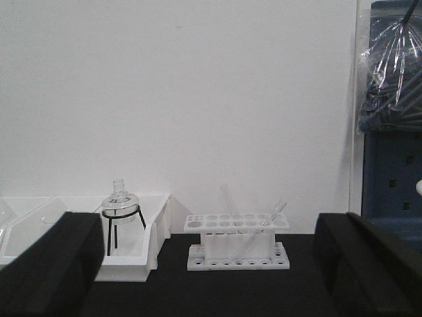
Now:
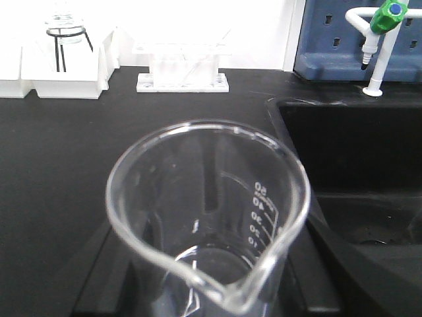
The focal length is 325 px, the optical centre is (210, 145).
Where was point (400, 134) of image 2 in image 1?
out of view
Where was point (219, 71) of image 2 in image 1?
[277, 240]
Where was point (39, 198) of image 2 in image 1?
out of view
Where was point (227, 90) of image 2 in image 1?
[287, 267]
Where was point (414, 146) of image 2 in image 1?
out of view
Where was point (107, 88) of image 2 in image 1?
[156, 267]
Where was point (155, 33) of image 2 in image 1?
[207, 201]
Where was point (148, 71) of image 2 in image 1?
[199, 241]
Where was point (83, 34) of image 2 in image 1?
[137, 213]
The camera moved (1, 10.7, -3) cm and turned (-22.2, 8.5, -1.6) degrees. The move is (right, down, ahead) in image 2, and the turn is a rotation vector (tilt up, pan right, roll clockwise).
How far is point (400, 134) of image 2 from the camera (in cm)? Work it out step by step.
In image 1: out of view, so can't triangulate
Depth by eye ≈ 75.4 cm
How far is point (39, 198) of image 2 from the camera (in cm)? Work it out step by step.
In image 1: out of view, so can't triangulate
Depth by eye ≈ 44.9 cm
